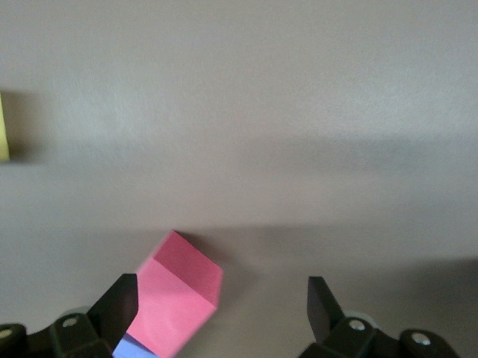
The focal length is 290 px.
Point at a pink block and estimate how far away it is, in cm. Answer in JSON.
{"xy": [180, 280], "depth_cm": 20.5}
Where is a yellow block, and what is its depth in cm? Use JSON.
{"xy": [4, 145], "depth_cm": 24.5}
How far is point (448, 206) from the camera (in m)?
0.257
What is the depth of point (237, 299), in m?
0.271
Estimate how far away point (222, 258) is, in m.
0.264
